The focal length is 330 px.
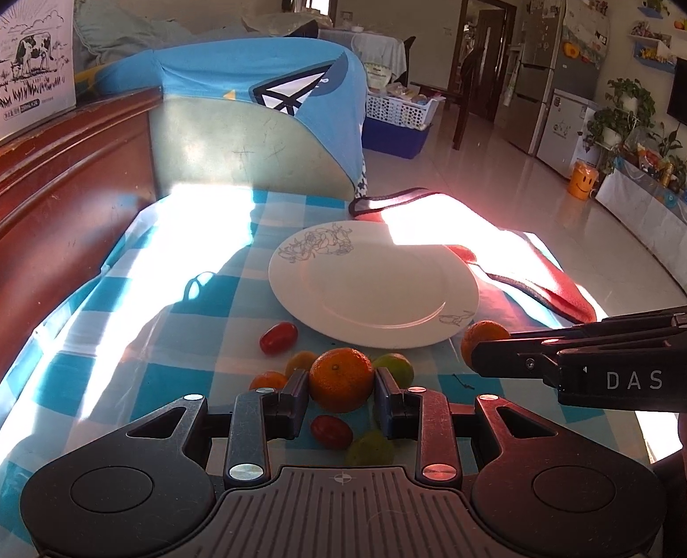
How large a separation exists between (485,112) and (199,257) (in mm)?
4429

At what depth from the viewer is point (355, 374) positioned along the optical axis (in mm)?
137

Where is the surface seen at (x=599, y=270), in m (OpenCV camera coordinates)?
(1.176, -0.058, 1.186)

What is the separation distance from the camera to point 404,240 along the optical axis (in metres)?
0.383

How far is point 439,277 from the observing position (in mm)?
329

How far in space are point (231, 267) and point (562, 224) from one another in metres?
1.771

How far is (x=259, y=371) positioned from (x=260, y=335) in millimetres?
35

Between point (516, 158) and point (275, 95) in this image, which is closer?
point (275, 95)

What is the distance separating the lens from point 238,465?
0.197 feet

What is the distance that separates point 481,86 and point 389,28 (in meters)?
1.470

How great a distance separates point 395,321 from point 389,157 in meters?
1.682

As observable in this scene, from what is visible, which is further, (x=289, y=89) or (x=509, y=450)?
(x=289, y=89)

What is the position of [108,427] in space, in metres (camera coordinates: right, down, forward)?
(-0.165, 0.101, 0.170)

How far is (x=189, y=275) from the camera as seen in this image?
12.12 inches

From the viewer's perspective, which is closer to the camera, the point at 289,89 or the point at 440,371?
the point at 440,371

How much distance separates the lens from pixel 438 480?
0.182 ft

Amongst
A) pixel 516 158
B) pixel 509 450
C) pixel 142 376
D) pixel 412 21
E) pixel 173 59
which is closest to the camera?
pixel 509 450

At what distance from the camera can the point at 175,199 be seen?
43.5cm

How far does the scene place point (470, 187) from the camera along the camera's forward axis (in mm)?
1602

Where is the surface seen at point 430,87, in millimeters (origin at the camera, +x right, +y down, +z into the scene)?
(568, -1274, 1874)

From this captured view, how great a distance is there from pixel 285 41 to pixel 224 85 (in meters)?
0.101

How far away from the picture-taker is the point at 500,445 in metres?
0.063

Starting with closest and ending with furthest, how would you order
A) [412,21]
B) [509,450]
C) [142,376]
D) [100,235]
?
1. [509,450]
2. [142,376]
3. [100,235]
4. [412,21]
